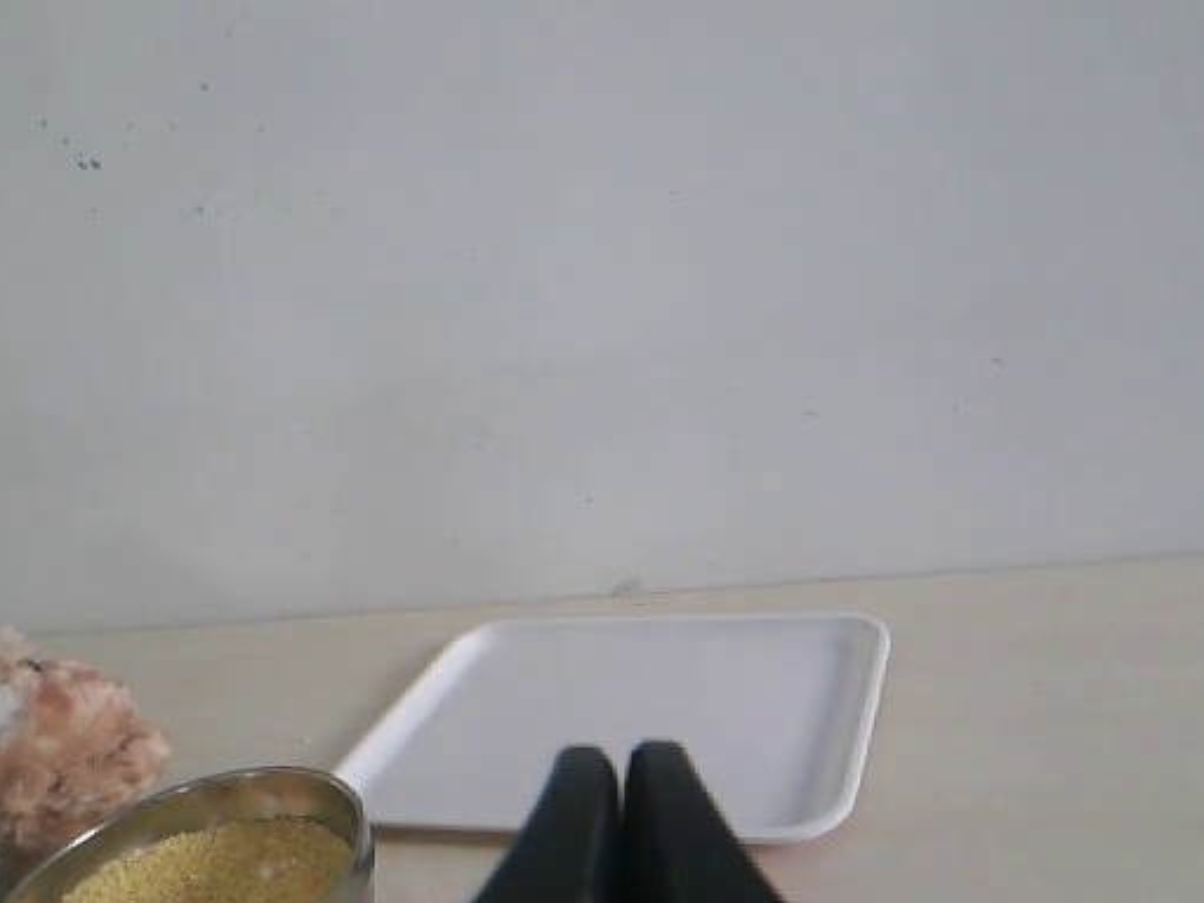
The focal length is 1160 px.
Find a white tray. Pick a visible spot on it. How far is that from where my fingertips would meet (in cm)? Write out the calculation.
Where the fingertips would meet: pixel (621, 824), depth: about 12.0 cm
White tray: pixel (764, 696), depth: about 58.7 cm
Ahead = object depth - fingertip depth = 58.7 - 12.0 = 46.7 cm
Right of the fingertips: about 7.0 cm
Down from the fingertips: about 6.0 cm
Straight-line distance = sqrt(ahead^2 + right^2 + down^2) = sqrt(46.7^2 + 7.0^2 + 6.0^2) = 47.6 cm
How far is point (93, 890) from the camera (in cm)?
45.6
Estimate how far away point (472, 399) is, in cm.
69.8
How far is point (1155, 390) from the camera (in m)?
0.61
